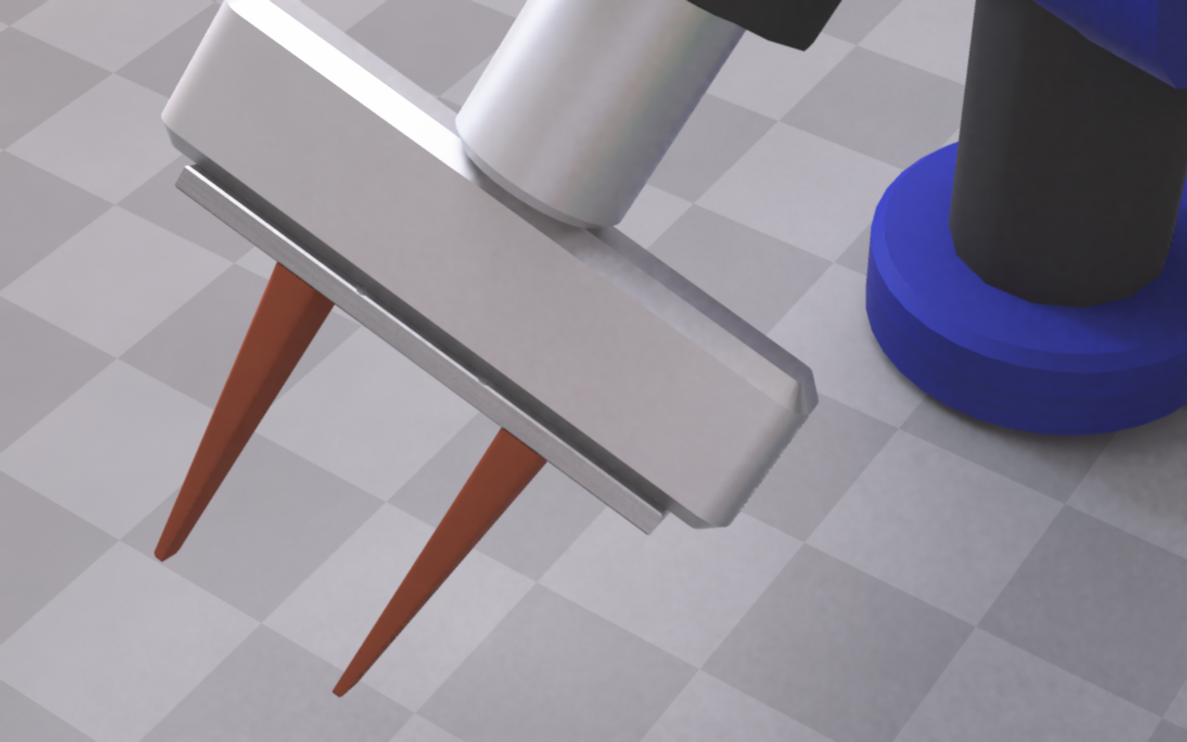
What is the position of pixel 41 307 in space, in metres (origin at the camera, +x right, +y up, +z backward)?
(-0.188, 0.022, -0.711)

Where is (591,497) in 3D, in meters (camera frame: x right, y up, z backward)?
(-0.001, -0.039, -0.642)

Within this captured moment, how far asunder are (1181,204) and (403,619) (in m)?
0.327

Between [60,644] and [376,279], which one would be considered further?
[60,644]

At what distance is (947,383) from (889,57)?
0.192 meters

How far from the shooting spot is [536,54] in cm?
43.3

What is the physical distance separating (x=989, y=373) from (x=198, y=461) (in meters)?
0.263

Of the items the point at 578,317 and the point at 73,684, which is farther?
the point at 73,684

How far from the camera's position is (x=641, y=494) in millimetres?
457

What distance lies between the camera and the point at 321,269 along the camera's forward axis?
46.5 cm

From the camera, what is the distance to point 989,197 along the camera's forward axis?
63.6cm

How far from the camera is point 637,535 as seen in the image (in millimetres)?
631

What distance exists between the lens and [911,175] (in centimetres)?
69.5

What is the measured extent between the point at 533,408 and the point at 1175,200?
0.264 metres

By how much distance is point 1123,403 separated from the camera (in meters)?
0.643

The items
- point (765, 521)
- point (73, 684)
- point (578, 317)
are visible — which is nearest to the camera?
point (578, 317)

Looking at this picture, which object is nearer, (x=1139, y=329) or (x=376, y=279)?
(x=376, y=279)

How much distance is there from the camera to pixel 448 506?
0.641 meters

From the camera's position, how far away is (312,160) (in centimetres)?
46.0

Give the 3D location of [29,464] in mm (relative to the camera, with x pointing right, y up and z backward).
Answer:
(-178, -29, -658)

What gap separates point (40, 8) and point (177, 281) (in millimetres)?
185

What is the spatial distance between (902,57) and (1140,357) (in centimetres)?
21.0

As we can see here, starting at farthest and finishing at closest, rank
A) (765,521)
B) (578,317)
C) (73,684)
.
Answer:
(765,521) → (73,684) → (578,317)
